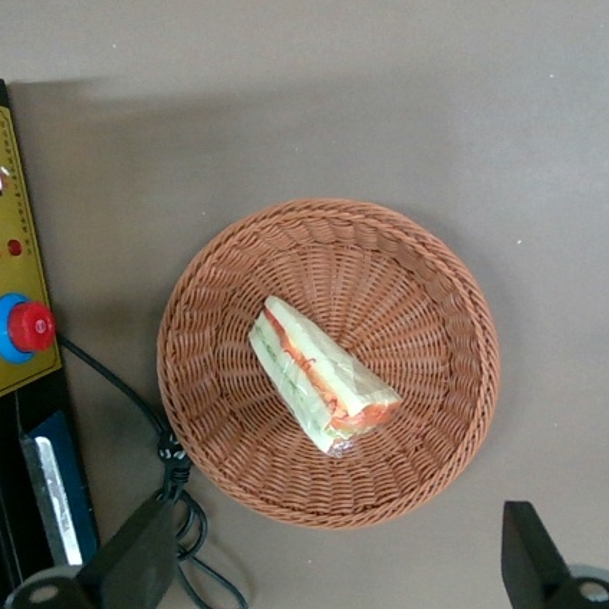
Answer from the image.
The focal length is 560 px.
<question>teleop here, will the red button at (30,323) fit between the pads at 0.08 metres open?</question>
<answer>Yes</answer>
<question>More than 0.49 metres wide: is that true of the round reddish-brown wicker basket at (359,267)?</question>
<answer>No</answer>
